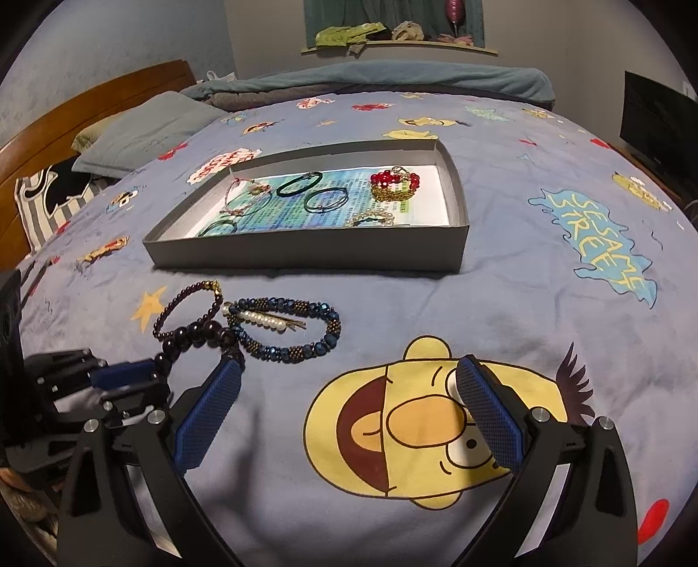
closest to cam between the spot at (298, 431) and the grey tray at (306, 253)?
The spot at (298, 431).
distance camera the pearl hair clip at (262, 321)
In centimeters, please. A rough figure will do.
About 16 centimeters.
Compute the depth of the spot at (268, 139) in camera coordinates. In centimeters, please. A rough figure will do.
About 54 centimeters.
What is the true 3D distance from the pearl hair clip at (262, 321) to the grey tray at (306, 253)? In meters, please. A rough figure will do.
About 0.05 meters.
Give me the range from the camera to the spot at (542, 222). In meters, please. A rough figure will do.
About 0.19 meters.
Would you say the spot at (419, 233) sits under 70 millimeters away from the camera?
No.
